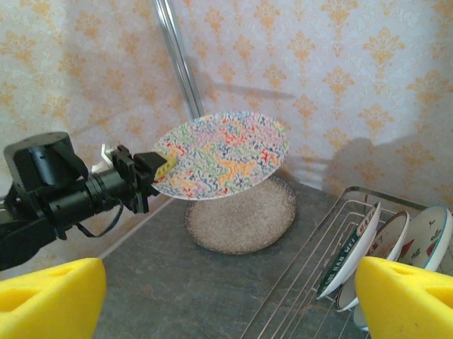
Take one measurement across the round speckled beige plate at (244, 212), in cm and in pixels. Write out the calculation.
Physical size ≈ 25.2 cm
Opposite edges: (192, 237), (296, 203)
Apparent size = √((296 − 192)² + (237 − 203)²) = 109 px
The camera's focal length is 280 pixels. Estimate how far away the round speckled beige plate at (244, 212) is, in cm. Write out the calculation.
Depth = focal length × physical size / apparent size = 280 × 25.2 / 109 = 64.7 cm
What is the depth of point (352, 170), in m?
0.596
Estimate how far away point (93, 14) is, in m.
0.583
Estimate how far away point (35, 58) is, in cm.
53.4
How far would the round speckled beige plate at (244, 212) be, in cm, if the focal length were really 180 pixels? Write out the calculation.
Depth = focal length × physical size / apparent size = 180 × 25.2 / 109 = 41.6 cm
